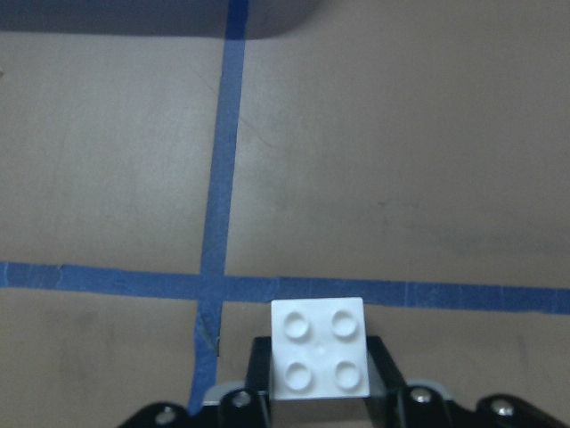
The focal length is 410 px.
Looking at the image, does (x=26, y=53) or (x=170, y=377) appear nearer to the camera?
(x=170, y=377)

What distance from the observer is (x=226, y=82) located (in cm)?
19.0

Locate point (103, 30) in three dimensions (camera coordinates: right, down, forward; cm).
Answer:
(-8.9, -8.9, 20.0)

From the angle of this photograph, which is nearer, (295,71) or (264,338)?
(264,338)

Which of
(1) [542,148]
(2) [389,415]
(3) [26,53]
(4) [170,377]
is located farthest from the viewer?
(3) [26,53]

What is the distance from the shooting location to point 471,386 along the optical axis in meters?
0.15

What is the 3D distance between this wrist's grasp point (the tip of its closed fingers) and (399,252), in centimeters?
5.4

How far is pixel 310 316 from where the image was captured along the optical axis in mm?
140

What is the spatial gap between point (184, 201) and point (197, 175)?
0.01 meters

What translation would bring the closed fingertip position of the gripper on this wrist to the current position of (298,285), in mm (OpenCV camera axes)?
(-7, -29, 4)

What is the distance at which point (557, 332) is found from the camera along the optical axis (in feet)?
0.51

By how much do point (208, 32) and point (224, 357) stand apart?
5.80 inches

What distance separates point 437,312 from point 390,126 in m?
0.08

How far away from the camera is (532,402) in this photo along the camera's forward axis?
0.492 feet

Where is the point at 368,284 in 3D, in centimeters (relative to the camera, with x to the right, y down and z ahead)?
(3.2, 2.8, 16.3)

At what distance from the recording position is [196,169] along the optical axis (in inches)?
7.04

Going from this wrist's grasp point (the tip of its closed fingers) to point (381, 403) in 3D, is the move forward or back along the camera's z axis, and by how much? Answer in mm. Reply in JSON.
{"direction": "back", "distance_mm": 32}

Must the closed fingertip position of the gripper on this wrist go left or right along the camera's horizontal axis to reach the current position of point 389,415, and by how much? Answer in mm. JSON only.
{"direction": "right", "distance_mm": 18}

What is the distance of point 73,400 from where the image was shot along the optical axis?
15.5cm

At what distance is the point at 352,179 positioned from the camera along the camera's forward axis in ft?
0.58

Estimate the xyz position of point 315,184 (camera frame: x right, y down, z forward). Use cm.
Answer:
(1.2, -1.3, 17.6)

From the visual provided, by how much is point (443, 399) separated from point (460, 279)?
2.46 inches

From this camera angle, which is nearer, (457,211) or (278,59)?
(457,211)

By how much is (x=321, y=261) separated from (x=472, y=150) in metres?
0.08

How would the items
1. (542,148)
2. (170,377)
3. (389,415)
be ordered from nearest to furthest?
(389,415) < (170,377) < (542,148)

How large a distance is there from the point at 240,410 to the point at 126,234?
0.308 feet

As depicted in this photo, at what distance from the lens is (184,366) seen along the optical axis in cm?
15.7
